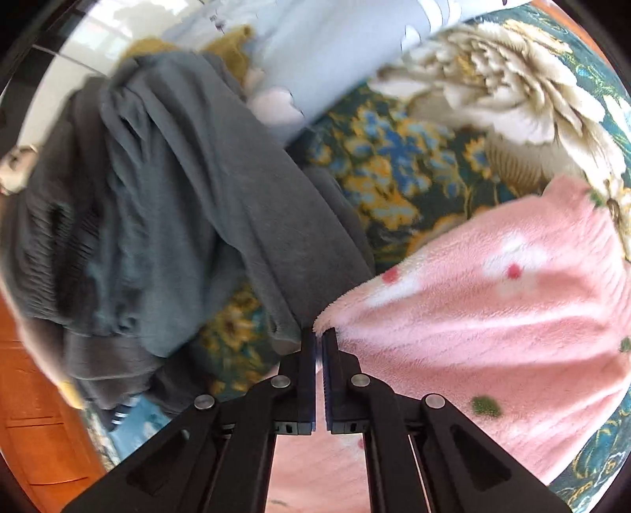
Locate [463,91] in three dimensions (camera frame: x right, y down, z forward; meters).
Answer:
(0.130, -0.155, 0.136)

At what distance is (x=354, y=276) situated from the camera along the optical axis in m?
0.136

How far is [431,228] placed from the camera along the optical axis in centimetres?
14.7

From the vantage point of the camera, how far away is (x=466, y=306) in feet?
0.350

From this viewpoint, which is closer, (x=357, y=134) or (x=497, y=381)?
(x=497, y=381)

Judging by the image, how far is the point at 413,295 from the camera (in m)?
0.111

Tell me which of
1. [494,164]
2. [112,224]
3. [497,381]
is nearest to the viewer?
[497,381]

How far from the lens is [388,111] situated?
163 millimetres

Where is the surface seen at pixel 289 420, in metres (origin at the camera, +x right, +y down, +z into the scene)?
(-0.008, 0.047, 0.065)

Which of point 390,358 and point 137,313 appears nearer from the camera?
point 390,358

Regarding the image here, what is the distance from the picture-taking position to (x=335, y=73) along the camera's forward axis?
6.06 inches

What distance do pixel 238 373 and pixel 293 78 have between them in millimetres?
265

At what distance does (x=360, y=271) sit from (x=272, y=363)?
11.0cm

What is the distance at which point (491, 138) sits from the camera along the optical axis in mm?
128

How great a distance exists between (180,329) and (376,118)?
0.809ft

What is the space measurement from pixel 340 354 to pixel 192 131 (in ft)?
0.558

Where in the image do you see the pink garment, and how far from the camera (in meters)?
(493, 308), 0.102 meters

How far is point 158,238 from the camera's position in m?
0.155
